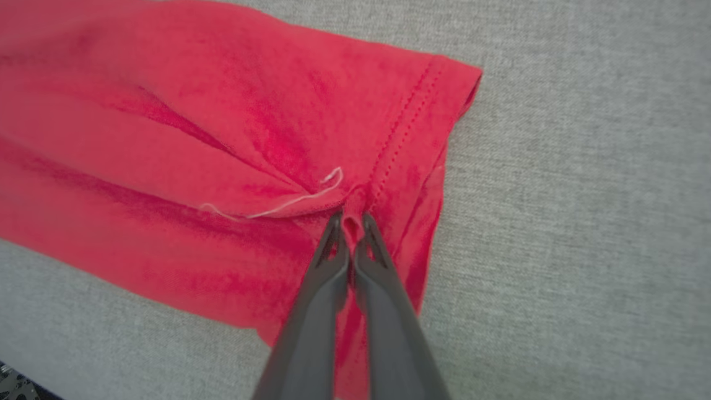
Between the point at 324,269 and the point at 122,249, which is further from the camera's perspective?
the point at 122,249

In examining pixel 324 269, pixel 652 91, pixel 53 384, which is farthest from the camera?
pixel 53 384

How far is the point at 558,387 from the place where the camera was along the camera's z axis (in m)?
0.106

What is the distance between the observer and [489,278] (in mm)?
112

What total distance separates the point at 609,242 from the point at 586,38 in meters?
0.076

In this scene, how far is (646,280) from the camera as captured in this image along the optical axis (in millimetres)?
104

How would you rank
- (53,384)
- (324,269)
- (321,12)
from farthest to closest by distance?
(53,384), (321,12), (324,269)

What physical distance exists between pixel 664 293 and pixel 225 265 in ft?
0.522

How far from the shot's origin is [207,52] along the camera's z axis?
0.397 feet

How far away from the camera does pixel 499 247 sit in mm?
112

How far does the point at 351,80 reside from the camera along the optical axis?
11.2 cm

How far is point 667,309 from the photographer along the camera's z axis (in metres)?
0.102

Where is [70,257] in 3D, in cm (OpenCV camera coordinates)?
(-14.3, 2.9, 14.1)

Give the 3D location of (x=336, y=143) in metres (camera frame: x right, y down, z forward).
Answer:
(-0.007, -0.020, 0.111)

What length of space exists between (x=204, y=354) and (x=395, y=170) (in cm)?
11.6

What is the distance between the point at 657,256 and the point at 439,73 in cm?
9.6

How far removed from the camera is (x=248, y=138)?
4.66 inches

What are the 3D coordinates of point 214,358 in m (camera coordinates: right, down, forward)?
(-0.062, 0.070, 0.131)

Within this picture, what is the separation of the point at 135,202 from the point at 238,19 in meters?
0.092

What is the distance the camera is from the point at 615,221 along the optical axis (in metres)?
0.107

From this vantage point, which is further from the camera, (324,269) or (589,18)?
(589,18)

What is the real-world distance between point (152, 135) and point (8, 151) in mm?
100

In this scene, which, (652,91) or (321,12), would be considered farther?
(321,12)
